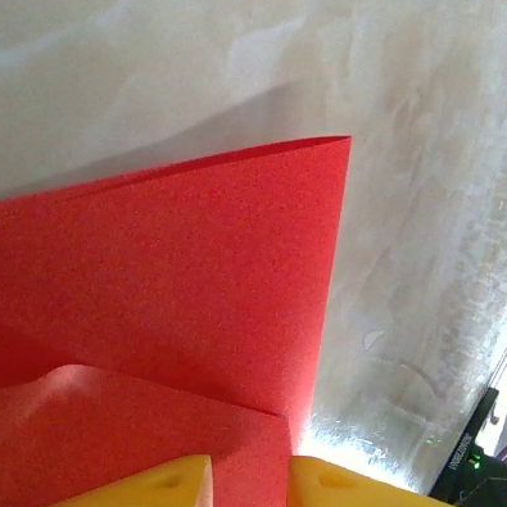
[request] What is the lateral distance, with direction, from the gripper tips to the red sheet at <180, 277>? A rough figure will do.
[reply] left by 0.01 m
